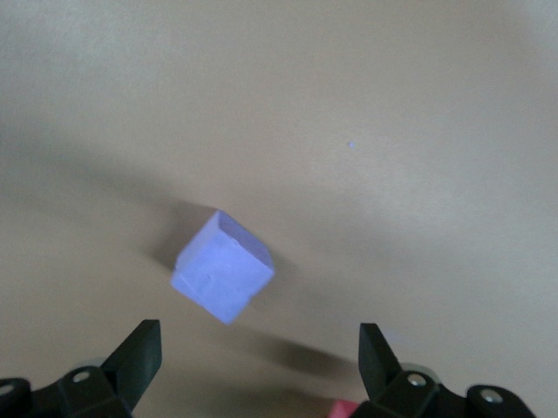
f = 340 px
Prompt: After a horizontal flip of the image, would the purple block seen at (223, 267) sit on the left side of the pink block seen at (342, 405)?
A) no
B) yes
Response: A)

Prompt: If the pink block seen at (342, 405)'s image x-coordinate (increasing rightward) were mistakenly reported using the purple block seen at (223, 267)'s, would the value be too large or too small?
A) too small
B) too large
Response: A)

